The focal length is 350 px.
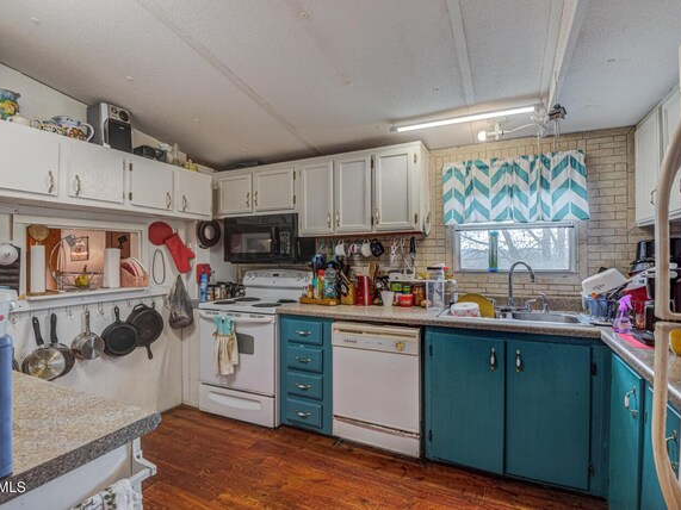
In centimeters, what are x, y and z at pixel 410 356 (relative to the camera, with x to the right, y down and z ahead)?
(46, 67, 230)

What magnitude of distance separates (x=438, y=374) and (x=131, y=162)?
2.69 meters

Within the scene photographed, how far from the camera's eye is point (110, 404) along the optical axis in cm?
101

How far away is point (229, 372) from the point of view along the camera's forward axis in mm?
2868

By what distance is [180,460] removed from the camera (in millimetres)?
2381

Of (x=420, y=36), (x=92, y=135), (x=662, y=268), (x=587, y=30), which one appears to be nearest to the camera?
(x=662, y=268)

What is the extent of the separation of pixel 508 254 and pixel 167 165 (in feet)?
9.55

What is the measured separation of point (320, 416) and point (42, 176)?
2424 mm

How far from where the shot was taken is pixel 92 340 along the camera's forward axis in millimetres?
2620

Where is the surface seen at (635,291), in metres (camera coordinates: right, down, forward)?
(1.61, 0.20, 1.90)

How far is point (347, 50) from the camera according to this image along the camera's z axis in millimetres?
1917

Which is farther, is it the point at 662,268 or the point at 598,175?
the point at 598,175

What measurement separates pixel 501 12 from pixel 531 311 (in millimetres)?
1940

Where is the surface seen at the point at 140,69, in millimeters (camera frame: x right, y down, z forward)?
(-1253, -1161, 2205)

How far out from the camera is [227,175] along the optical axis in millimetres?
3469

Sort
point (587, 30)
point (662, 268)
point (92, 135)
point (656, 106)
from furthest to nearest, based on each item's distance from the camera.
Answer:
1. point (92, 135)
2. point (656, 106)
3. point (587, 30)
4. point (662, 268)

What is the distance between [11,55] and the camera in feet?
7.02

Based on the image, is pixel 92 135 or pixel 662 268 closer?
pixel 662 268

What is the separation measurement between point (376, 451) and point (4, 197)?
9.16ft

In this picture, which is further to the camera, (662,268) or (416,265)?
(416,265)

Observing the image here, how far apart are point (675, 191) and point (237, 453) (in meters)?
3.05

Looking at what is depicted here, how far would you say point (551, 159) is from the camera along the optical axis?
260 centimetres

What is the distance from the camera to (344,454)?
2418 millimetres
